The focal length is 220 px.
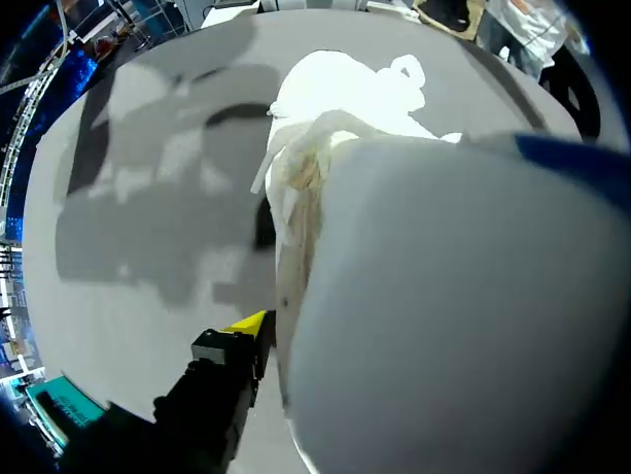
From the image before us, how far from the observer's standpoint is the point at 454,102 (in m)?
0.17

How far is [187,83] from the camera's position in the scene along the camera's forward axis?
6.58 inches

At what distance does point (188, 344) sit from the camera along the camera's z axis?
0.492 ft

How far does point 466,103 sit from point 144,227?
1.191ft

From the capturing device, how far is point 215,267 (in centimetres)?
15.5

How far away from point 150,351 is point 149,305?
0.05 m

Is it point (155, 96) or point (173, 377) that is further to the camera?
point (155, 96)

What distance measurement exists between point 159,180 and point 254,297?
0.14 meters

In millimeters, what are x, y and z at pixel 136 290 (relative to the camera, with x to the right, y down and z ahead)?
(-171, 52, 152)

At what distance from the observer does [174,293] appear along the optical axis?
15.3 cm

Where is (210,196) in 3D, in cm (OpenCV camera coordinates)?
(-8.4, -3.3, 15.9)

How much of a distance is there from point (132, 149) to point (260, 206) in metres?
0.18

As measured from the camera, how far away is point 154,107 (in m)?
0.17

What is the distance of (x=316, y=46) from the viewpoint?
0.560ft

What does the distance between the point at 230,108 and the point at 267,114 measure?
0.04m

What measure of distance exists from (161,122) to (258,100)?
0.368 ft

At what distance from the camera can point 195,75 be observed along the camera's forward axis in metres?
0.17

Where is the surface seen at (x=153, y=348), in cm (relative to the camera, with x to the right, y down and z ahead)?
(-15.7, 11.0, 14.8)

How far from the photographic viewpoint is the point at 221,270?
6.10 inches
